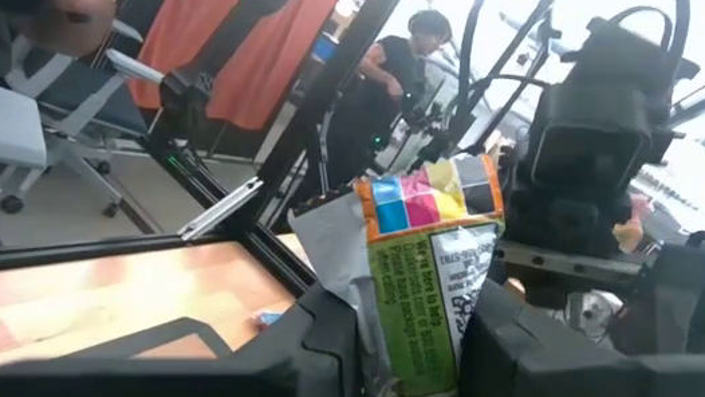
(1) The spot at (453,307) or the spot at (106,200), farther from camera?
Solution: the spot at (106,200)
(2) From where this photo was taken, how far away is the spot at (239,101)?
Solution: roughly 301cm
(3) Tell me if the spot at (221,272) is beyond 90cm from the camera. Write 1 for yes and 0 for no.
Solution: 0
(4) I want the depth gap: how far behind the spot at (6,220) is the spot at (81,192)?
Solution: roughly 40cm
